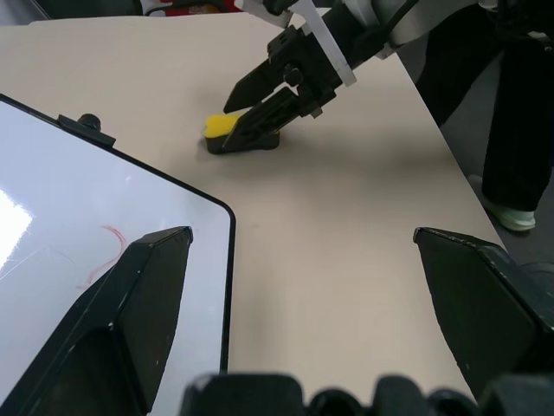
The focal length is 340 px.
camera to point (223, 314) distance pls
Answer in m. approximately 0.204 meters
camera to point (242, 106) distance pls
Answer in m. approximately 0.313 meters
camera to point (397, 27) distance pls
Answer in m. approximately 0.234 meters
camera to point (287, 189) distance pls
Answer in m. approximately 0.281 meters
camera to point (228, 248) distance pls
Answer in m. approximately 0.238 meters
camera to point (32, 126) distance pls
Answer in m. approximately 0.193 meters
